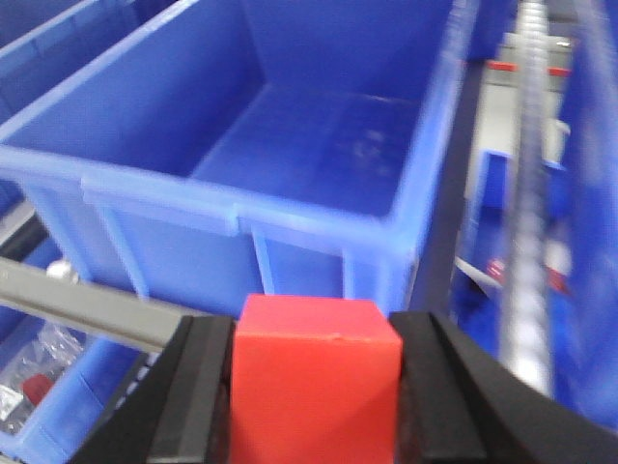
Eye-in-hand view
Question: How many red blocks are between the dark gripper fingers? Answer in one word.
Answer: One

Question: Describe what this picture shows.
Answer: A dark gripper holds a red block in front of an empty blue bin, with metal rails and other blue containers around it.

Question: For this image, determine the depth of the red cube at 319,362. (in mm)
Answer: about 93 mm

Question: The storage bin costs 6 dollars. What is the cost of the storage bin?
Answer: The storage bin costs 6 dollars.

